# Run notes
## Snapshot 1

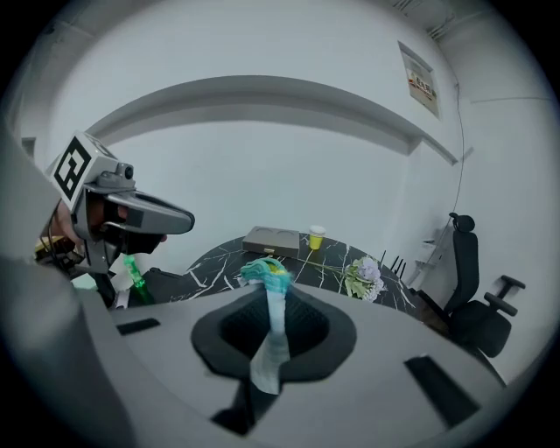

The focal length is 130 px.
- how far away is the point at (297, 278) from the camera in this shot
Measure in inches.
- 16 in
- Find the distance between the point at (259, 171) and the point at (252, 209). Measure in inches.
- 8 in
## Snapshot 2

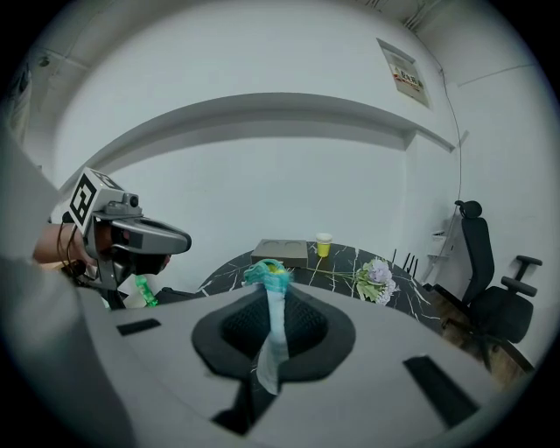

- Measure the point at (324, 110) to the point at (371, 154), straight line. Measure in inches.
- 16 in
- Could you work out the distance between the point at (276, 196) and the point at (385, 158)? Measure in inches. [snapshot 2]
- 31 in
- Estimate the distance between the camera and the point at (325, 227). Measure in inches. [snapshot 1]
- 31 in
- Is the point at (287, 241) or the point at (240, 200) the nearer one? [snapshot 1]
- the point at (287, 241)
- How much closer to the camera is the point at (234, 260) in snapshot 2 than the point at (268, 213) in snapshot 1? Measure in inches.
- 6 in
